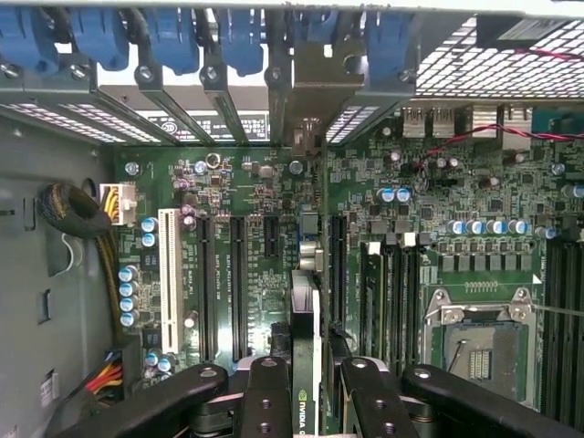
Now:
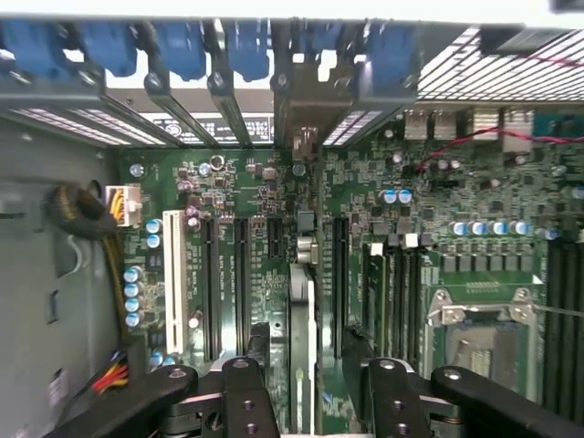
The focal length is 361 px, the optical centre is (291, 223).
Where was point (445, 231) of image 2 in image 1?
[444, 230]
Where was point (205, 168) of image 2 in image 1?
[201, 166]
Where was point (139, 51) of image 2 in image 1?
[131, 45]
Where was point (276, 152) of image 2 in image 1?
[273, 150]
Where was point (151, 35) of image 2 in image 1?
[141, 25]
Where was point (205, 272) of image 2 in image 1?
[201, 271]
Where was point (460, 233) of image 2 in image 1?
[459, 232]
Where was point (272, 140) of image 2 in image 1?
[268, 138]
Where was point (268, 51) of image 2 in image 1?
[262, 44]
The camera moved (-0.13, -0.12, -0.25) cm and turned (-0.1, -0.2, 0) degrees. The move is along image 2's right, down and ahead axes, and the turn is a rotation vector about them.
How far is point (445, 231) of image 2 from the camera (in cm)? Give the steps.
Match in image 1: (444, 230)
Lens distortion: small
Without the rotation = (444, 230) rotated by (0.1, 0.2, 0) degrees = (445, 229)
Shift in y = 229 − 231 = -2 px, too small to triangulate
Estimated depth ≈ 23.1 cm
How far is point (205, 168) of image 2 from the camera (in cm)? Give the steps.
Match in image 1: (201, 166)
Lens distortion: small
Without the rotation = (201, 166) rotated by (0.1, 0.2, 0) degrees = (202, 165)
Shift in x = 202 − 205 = -3 px, too small to triangulate
Estimated depth ≈ 22.3 cm
